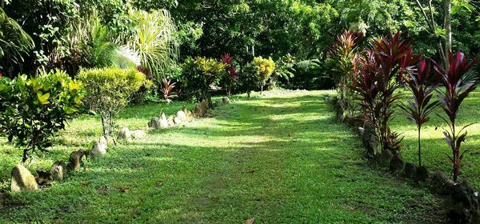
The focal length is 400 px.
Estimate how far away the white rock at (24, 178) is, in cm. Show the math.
Edge pixels: (10, 186), (38, 186)
Physical size ≈ 26.1 cm
Size in the image = 38 - 10 = 28 px
Depth = focal length × physical size / size in the image = 400 × 26.1 / 28 = 372.9 cm
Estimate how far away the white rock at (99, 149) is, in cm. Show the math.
Edge pixels: (90, 150), (106, 150)
Physical size ≈ 19.8 cm
Size in the image = 106 - 90 = 16 px
Depth = focal length × physical size / size in the image = 400 × 19.8 / 16 = 495.0 cm
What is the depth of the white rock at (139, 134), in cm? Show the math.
Edge pixels: (131, 136), (145, 132)
Physical size ≈ 22.5 cm
Size in the image = √((145 - 131)² + (136 - 132)²) = 15 px
Depth = focal length × physical size / size in the image = 400 × 22.5 / 15 = 600.0 cm
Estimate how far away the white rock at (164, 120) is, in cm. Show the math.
Edge pixels: (162, 112), (165, 128)
Physical size ≈ 27.3 cm
Size in the image = √((165 - 162)² + (128 - 112)²) = 16 px
Depth = focal length × physical size / size in the image = 400 × 27.3 / 16 = 682.5 cm
